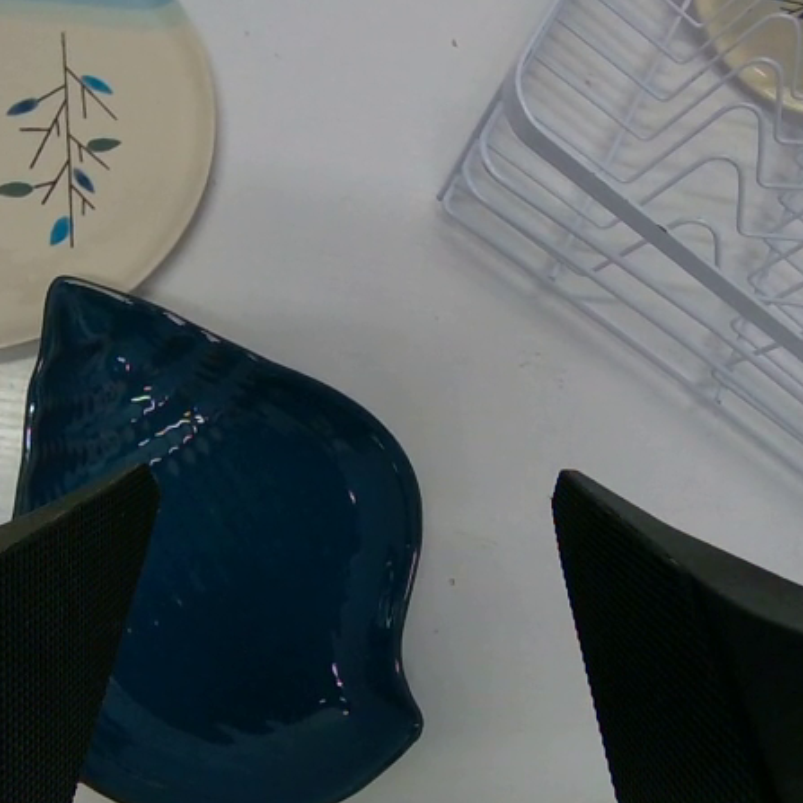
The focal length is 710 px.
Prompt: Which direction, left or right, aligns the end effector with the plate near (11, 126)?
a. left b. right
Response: a

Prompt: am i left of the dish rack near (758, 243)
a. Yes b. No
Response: a

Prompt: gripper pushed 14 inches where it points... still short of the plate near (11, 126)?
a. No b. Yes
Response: a

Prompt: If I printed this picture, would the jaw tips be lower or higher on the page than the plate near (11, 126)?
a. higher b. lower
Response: b

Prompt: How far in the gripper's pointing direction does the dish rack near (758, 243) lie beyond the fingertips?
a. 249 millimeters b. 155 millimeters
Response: a

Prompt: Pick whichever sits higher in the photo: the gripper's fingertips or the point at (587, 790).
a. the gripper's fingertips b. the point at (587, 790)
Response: a

